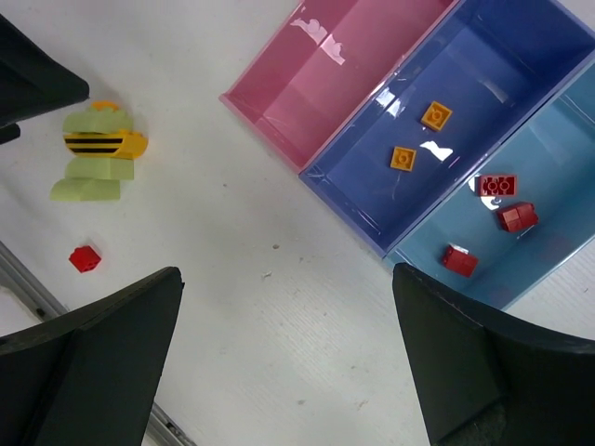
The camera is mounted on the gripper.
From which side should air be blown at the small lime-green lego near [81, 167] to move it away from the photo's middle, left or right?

right

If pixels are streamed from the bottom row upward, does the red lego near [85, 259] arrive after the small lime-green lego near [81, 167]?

no

